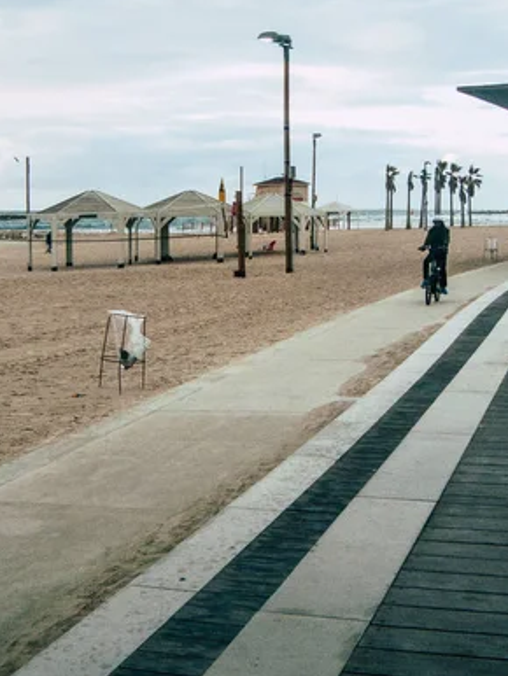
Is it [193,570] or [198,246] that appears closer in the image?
[193,570]

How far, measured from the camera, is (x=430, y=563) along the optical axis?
4.48 m

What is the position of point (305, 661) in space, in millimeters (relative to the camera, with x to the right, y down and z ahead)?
(186, 1160, 3567)

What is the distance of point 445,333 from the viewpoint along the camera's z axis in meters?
12.5

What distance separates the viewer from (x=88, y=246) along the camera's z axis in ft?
224

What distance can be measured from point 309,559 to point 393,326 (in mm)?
10260

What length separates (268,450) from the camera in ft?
23.4

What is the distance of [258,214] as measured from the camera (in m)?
40.3

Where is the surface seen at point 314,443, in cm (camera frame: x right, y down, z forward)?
(43, 75, 694)

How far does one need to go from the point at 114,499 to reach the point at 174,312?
13872mm

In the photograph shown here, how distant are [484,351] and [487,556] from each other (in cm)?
654

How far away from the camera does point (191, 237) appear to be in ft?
245

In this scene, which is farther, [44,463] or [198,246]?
[198,246]

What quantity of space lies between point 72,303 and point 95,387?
1230 centimetres

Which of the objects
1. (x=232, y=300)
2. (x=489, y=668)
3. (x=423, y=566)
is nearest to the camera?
(x=489, y=668)

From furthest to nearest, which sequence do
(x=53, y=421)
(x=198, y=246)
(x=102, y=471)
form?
(x=198, y=246) → (x=53, y=421) → (x=102, y=471)

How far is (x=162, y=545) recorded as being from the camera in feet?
16.8

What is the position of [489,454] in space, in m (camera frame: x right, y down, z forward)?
(1.53, 0.76, 6.38)

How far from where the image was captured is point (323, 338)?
13347 millimetres

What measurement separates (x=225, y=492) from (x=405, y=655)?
2.61 m

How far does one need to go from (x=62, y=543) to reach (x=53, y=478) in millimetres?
1330

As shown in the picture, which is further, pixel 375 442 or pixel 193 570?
pixel 375 442

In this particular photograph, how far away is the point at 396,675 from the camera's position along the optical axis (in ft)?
11.2
